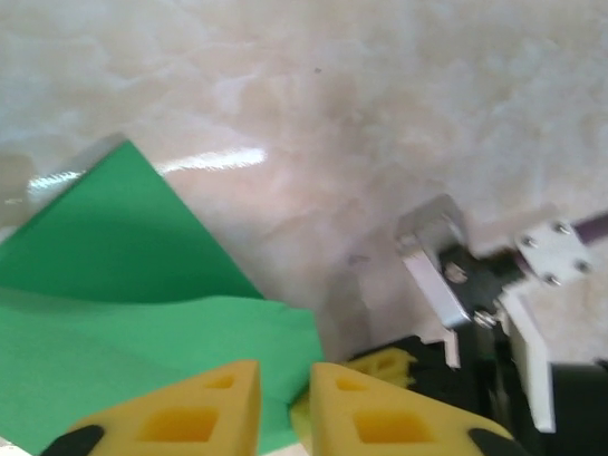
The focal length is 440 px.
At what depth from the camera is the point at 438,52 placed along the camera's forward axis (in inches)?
9.83

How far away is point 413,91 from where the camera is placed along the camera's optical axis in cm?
24.0

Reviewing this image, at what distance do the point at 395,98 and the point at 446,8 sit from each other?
0.068 m

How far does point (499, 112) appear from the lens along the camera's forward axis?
0.293 m

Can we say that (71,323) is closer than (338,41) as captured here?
Yes

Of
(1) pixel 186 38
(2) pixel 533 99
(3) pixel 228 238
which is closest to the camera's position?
(1) pixel 186 38

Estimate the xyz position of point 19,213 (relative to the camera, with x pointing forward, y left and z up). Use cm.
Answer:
(13.5, 9.1, 0.5)

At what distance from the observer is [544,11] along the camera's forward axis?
12.40 inches

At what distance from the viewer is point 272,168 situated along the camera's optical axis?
19.1 cm

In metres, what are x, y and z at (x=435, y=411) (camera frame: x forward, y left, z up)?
(0.070, -0.021, -0.029)

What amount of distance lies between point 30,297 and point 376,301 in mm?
165

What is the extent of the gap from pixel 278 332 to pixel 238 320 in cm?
2.3

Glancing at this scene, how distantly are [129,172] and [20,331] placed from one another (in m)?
0.064

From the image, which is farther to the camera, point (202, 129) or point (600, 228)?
point (202, 129)

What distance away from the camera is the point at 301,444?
20.5 centimetres

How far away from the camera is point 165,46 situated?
0.157 meters

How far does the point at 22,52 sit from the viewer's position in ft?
0.428

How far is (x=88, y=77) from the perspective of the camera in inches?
5.61

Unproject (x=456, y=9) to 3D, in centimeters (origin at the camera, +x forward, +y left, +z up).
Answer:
(25.5, -8.9, 12.7)

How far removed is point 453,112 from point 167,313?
199mm

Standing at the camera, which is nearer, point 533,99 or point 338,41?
point 338,41

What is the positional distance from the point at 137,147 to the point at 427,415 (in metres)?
0.130

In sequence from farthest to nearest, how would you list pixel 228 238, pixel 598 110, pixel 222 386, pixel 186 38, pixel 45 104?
pixel 598 110 → pixel 228 238 → pixel 186 38 → pixel 45 104 → pixel 222 386
